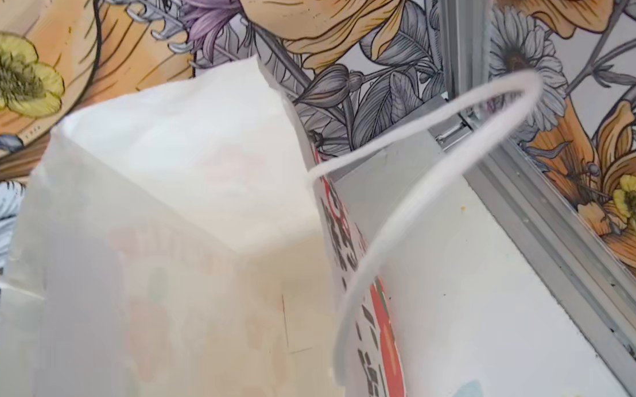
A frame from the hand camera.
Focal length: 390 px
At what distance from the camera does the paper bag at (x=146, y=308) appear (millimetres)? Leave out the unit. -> 234
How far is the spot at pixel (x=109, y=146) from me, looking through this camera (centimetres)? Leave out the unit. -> 22.7
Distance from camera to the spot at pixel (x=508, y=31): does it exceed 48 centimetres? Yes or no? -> No.
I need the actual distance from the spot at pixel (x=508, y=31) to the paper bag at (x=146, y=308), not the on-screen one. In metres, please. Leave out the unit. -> 0.376
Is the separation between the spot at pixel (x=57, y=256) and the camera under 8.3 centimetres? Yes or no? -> No.
